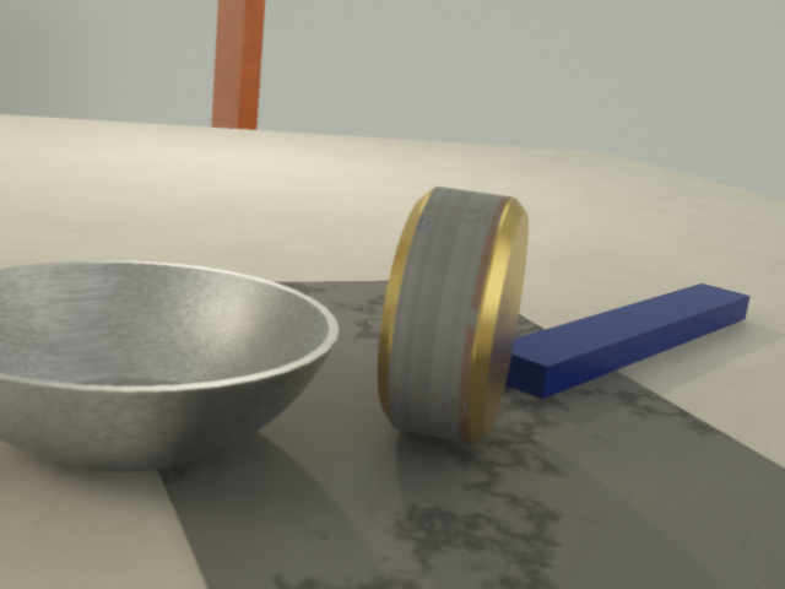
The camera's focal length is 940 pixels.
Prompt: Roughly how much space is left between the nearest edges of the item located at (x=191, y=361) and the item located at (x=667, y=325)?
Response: 8.9 centimeters

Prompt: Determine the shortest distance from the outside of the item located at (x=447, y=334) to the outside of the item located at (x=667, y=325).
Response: 1.9 centimeters

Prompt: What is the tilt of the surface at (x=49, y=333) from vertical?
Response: 38°

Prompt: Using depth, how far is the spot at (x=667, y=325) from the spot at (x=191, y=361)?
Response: 23.0 centimeters

